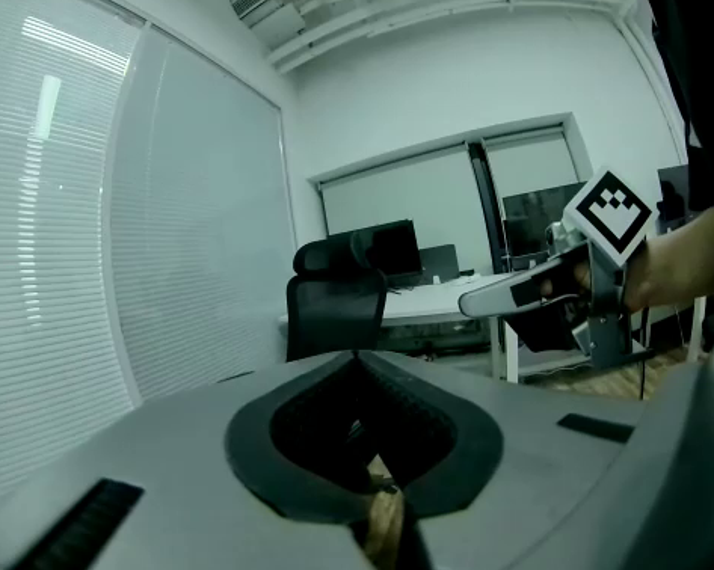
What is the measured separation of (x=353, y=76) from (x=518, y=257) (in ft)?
6.941

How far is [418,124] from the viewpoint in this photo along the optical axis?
4.953 ft

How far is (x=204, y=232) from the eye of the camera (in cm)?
99.2

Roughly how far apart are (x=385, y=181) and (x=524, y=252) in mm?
1232

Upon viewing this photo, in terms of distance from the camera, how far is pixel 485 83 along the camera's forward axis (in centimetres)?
125.3

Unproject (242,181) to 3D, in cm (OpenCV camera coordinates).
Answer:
(-72.1, -62.4, 122.9)

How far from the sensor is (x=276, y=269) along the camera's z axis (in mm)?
1499

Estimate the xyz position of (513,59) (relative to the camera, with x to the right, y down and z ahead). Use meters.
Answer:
(1.360, -1.809, 1.107)

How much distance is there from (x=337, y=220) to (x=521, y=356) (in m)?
1.941

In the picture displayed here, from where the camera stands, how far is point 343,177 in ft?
6.443

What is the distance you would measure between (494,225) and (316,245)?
4.873 ft

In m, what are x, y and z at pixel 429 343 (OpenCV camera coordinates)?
(0.727, 0.600, 2.282)

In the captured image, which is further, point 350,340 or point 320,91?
point 320,91

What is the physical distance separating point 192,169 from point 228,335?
2.866 ft

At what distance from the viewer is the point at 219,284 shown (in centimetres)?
107.0

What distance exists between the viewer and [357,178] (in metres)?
1.923

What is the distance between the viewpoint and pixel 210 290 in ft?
3.334

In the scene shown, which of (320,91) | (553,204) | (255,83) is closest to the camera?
(553,204)

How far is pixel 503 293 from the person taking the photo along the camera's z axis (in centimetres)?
18.6

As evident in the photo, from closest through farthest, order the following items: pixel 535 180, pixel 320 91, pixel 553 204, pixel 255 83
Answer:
pixel 553 204 → pixel 255 83 → pixel 535 180 → pixel 320 91

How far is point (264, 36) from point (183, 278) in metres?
2.265

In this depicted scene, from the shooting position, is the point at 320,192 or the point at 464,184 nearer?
the point at 464,184

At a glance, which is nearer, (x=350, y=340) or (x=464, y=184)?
(x=350, y=340)
